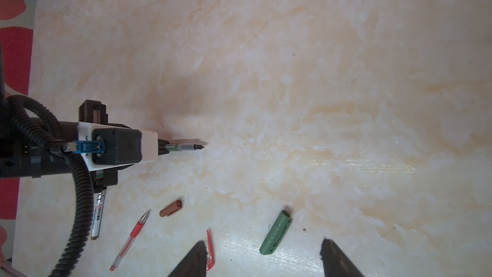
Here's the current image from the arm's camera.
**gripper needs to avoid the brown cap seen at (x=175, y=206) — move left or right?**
Right.

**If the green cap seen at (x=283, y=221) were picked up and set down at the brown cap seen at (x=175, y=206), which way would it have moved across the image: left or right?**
Left.

